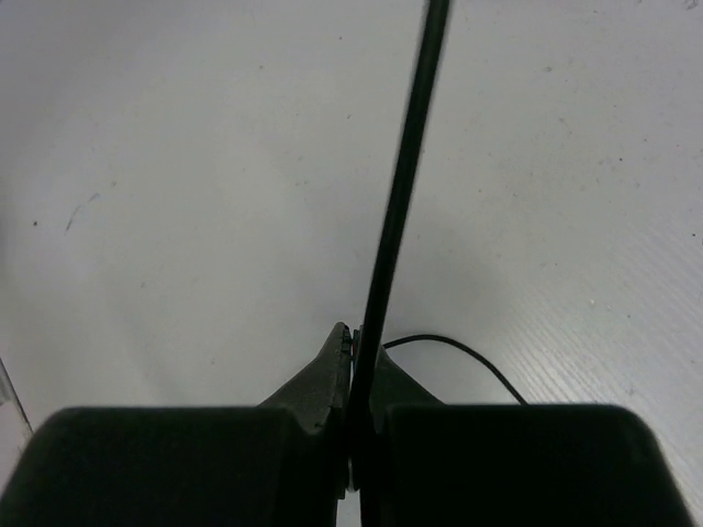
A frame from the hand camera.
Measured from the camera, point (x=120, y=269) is 0.335 m away.
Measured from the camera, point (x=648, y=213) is 0.236 m away.
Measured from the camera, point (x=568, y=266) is 0.245 m away.
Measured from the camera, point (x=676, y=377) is 0.222 m away.
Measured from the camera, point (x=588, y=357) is 0.235 m away.
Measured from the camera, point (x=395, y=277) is 0.273 m away.
